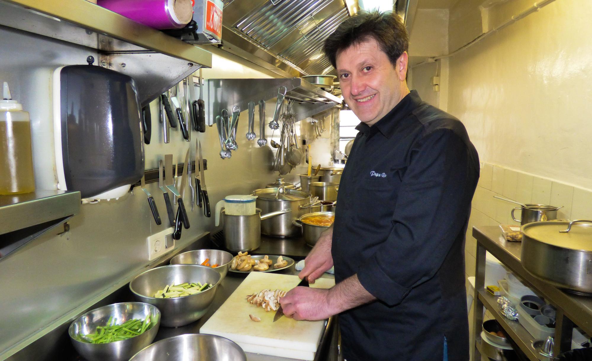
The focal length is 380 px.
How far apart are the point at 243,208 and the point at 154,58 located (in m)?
0.90

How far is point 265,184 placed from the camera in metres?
2.89

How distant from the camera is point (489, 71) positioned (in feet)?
10.2

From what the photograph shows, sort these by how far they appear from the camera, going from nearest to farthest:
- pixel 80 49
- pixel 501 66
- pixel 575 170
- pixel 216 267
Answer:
pixel 80 49 → pixel 216 267 → pixel 575 170 → pixel 501 66

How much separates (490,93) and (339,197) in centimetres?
232

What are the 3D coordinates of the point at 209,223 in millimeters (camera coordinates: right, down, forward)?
(-462, 232, 2010)

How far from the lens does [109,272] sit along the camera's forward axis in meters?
1.25

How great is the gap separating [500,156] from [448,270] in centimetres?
212

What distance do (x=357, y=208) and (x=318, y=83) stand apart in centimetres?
116

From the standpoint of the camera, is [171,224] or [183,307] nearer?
[183,307]

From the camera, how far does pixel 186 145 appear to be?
171 centimetres

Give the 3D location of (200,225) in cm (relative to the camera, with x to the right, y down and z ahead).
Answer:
(-49, 23, 191)

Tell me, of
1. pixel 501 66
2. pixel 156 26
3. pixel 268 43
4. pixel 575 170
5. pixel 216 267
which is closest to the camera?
pixel 156 26

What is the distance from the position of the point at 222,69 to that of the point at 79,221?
1190 mm

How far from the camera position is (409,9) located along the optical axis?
2002 mm

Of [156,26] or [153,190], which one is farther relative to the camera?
[153,190]

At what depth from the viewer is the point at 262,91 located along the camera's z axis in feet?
5.86

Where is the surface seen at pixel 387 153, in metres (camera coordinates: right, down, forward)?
(0.30, -0.09, 1.21)

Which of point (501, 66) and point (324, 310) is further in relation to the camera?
point (501, 66)

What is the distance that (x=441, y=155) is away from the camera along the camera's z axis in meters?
1.04

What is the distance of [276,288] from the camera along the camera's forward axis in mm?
1418

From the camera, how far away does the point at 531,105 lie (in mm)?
2398

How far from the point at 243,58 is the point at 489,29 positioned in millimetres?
2139
